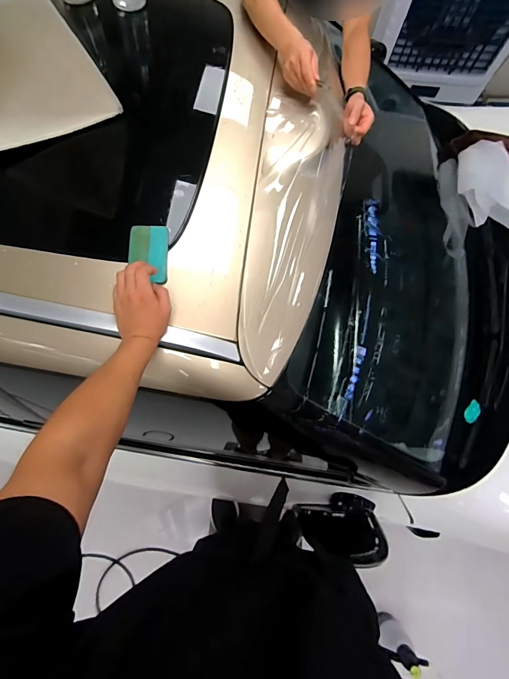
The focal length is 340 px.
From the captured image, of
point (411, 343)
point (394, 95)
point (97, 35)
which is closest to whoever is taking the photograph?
point (97, 35)

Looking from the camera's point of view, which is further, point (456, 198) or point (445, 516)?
point (445, 516)

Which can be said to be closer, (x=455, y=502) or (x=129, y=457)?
(x=129, y=457)

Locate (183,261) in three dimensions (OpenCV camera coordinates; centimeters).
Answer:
(-14.3, -15.7, 65.7)

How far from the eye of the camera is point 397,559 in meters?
2.081

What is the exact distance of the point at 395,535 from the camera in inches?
82.39

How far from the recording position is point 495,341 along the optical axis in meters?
1.214

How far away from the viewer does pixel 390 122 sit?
4.881ft

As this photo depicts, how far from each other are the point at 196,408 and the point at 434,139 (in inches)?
77.88

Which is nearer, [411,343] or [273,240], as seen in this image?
[273,240]

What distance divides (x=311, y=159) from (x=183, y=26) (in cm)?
62.8

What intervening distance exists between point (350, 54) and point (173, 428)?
2.090 m

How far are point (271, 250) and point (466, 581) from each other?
223.2 centimetres

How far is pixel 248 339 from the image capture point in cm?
67.1

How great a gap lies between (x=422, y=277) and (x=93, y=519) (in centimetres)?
249.9

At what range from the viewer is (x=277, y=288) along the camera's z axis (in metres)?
0.697

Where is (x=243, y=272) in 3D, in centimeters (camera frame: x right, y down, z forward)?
(-2.5, -14.0, 68.4)

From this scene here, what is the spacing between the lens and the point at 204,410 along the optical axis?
236.2 cm

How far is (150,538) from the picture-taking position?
1.859 meters

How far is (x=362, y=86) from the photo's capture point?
886 millimetres

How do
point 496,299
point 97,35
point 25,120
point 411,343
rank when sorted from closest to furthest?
point 25,120
point 97,35
point 496,299
point 411,343

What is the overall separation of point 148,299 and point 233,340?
0.183m

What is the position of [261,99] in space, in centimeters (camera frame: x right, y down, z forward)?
(1.6, -59.2, 79.3)
